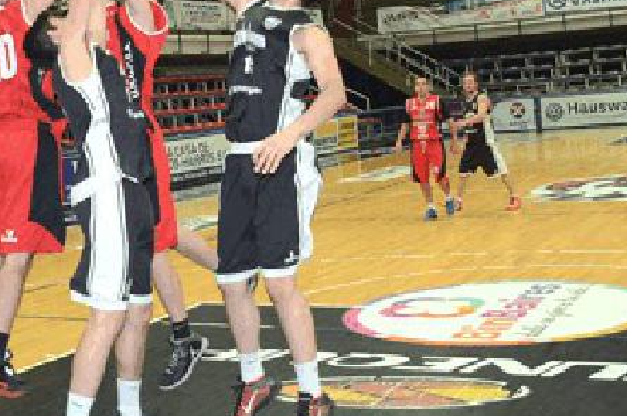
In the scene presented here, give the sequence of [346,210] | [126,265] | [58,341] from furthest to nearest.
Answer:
[346,210], [58,341], [126,265]

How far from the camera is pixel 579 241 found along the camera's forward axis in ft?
34.2

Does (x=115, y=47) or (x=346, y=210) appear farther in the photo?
(x=346, y=210)

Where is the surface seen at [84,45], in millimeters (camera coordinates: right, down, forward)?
(-900, -637, 4187)

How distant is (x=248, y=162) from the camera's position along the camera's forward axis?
4.66 m

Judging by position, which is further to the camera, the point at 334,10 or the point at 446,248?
the point at 334,10

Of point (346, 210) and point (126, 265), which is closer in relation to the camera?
point (126, 265)

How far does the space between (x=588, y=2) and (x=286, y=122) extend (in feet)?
81.7

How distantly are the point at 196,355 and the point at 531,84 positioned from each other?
81.8ft

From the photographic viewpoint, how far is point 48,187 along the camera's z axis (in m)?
5.58

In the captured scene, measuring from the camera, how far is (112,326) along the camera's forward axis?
4.25m

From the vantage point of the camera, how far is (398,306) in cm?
784

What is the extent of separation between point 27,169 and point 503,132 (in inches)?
924

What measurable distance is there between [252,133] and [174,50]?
20.2 meters

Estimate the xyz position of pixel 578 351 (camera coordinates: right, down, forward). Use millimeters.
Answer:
(1522, 825, 6122)

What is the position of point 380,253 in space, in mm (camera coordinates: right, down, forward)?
(656, 452, 10493)

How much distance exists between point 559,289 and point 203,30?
18.3 meters

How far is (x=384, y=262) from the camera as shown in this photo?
9955mm

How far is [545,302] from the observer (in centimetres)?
758

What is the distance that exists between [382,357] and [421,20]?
81.4 ft

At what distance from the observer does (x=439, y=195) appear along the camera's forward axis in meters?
15.4

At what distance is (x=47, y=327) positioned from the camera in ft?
25.7

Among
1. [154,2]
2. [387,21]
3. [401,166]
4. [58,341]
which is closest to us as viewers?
[154,2]
